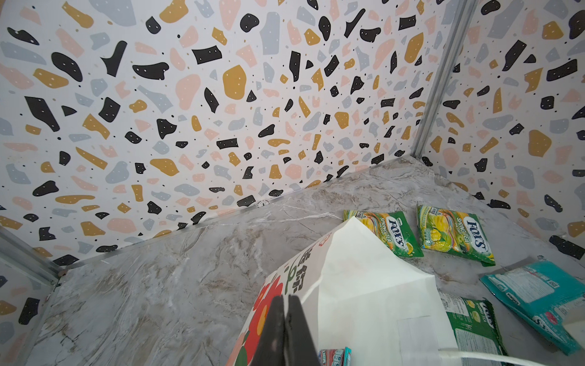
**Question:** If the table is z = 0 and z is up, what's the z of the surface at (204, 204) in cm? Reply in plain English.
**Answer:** Its height is 3.9 cm.

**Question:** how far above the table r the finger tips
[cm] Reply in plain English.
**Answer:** I'd estimate 34.2 cm.

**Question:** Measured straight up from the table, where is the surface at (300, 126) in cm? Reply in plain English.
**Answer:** It's 19.0 cm up.

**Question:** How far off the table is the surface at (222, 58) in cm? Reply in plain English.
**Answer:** Its height is 37.1 cm.

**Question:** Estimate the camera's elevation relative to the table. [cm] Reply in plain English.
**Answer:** It's 44.2 cm up.

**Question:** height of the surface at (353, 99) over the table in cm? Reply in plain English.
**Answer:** It's 23.1 cm up.

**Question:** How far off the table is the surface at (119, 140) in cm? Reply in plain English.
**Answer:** It's 26.2 cm up.

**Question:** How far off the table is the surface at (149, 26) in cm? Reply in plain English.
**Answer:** Its height is 43.2 cm.

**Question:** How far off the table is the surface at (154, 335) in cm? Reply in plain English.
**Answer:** Its height is 0.0 cm.

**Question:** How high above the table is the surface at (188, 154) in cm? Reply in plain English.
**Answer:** Its height is 19.5 cm.

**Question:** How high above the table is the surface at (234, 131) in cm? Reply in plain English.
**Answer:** It's 22.2 cm up.

